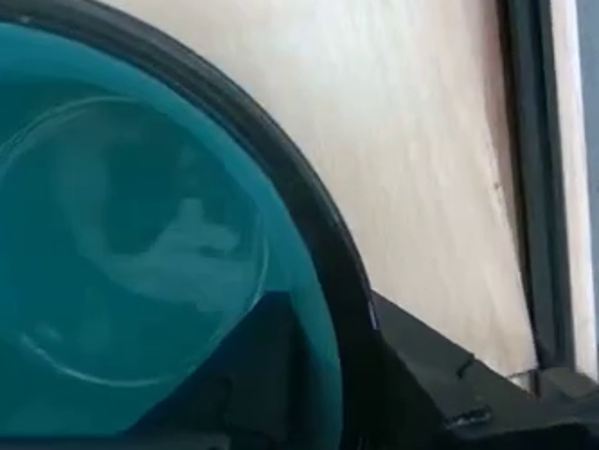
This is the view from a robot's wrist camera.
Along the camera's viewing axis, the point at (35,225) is 6 inches out.
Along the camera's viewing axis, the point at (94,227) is 6 inches out.
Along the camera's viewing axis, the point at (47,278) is 6 inches out.
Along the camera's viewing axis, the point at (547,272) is 14 inches out.
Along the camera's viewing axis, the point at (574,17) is 13 inches out.
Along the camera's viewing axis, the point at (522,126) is 13 inches out.
